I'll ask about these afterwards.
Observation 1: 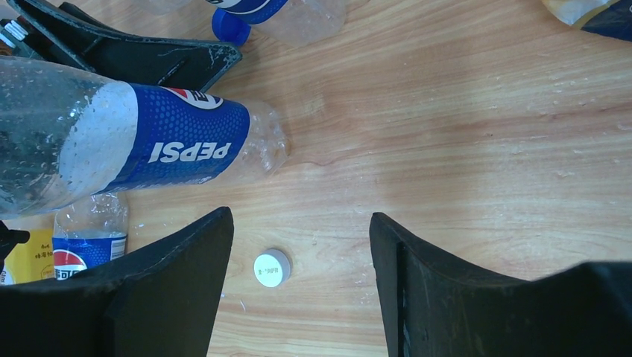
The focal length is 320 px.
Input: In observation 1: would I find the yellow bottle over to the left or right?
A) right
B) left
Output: B
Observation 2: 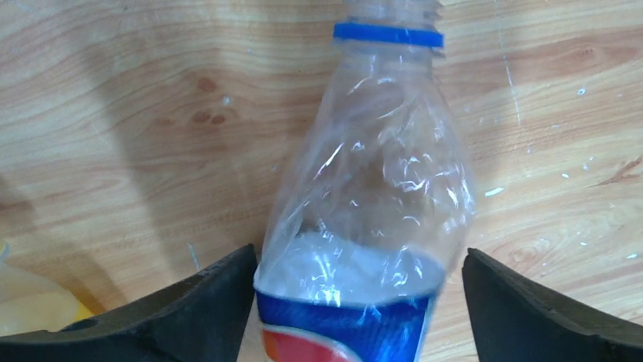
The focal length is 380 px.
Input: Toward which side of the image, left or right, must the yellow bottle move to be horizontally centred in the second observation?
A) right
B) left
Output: A
